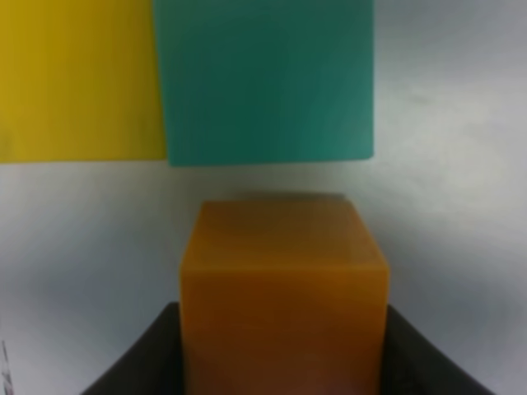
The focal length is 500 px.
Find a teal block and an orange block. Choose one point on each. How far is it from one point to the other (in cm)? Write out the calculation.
Teal block: at (268, 78), depth ≈ 9.7 cm
Orange block: at (284, 279), depth ≈ 9.6 cm
Offset across the image ≈ 3.9 cm
Depth offset = 9.7 - 9.6 = 0.1 cm
Straight-line distance = √(offset across the image² + depth offset²) = √(3.9² + 0.1²) = 3.9 cm
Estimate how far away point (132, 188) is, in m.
0.149
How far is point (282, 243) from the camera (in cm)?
10.7
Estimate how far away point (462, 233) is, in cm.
14.3
